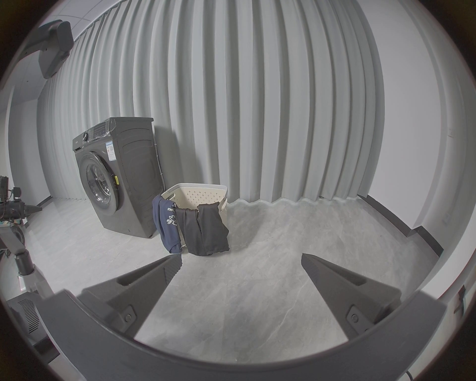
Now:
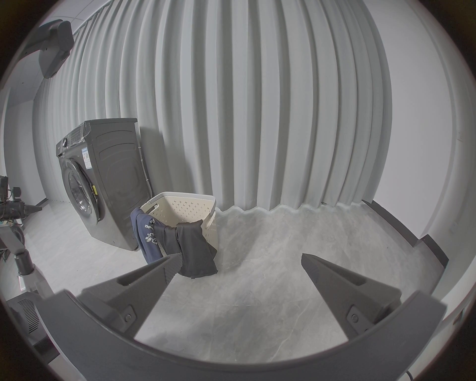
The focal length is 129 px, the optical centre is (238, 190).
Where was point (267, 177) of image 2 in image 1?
[269, 172]
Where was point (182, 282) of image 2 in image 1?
[196, 262]
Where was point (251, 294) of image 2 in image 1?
[258, 270]
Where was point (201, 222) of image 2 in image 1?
[218, 204]
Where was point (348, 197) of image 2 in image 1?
[344, 192]
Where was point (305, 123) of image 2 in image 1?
[303, 124]
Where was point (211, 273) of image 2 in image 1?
[223, 251]
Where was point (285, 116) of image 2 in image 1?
[285, 118]
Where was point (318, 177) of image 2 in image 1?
[315, 173]
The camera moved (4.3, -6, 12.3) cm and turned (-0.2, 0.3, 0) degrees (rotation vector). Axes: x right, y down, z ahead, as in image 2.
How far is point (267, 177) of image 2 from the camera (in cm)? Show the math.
Match in image 1: (269, 172)
Lens distortion: small
Corrected for the turn = (269, 172) rotated by (0.2, -0.3, 0) degrees = (268, 172)
Parallax in y = 172 − 177 = -5 px, too small to triangulate
Depth ≈ 100.1 cm
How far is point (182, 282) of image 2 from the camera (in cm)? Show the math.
Match in image 1: (196, 262)
Lens distortion: too large to triangulate
Depth ≈ 54.9 cm
